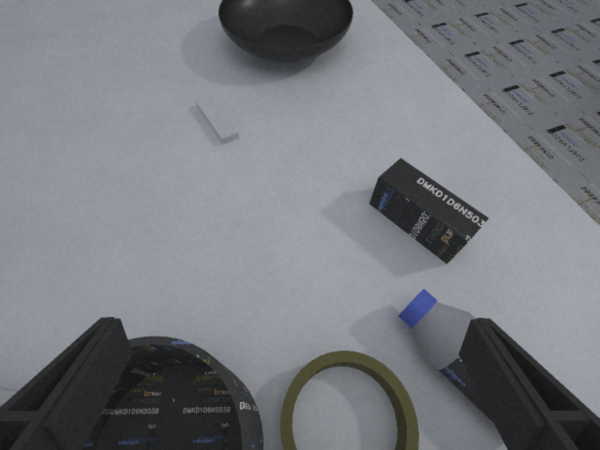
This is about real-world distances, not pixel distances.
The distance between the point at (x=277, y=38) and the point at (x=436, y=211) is 35 centimeters.
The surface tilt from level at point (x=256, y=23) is 29 deg.
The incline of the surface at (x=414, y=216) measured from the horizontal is 90 deg.
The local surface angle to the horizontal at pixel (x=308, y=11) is 34 deg.
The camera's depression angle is 60 deg.
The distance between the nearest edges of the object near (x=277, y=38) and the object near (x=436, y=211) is 19 centimeters.
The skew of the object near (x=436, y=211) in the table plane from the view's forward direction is 45 deg.
